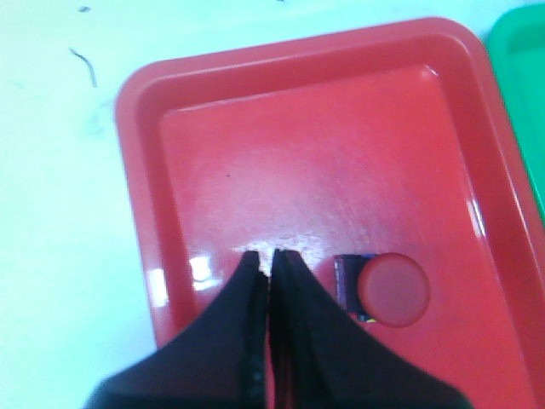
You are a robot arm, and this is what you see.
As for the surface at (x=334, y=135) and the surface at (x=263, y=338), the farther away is the surface at (x=334, y=135).
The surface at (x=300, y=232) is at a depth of 29.6 cm.
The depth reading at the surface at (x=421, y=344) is 28.5 cm.
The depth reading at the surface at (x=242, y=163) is 30.3 cm.
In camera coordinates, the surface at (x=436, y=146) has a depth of 31.5 cm.
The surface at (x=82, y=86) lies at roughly 30.6 cm from the camera.
